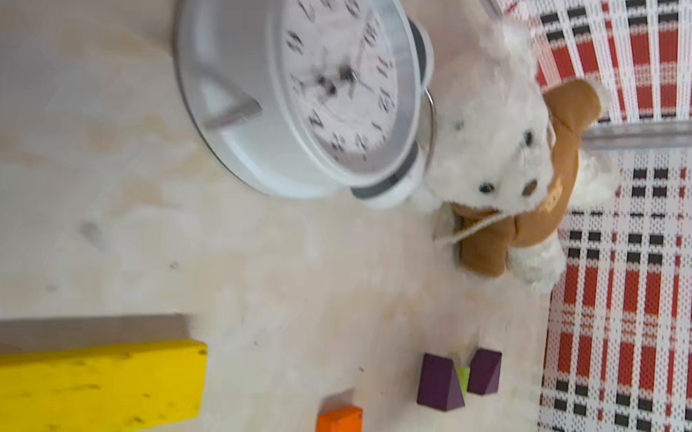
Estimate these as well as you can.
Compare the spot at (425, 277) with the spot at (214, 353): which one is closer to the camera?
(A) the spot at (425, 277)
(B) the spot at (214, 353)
B
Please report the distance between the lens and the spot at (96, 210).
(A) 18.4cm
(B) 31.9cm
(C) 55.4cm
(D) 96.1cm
A
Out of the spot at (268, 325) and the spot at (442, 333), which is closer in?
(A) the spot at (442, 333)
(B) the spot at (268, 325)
B
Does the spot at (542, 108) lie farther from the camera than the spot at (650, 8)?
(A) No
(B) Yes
A
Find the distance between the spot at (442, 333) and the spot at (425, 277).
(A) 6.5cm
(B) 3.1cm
A
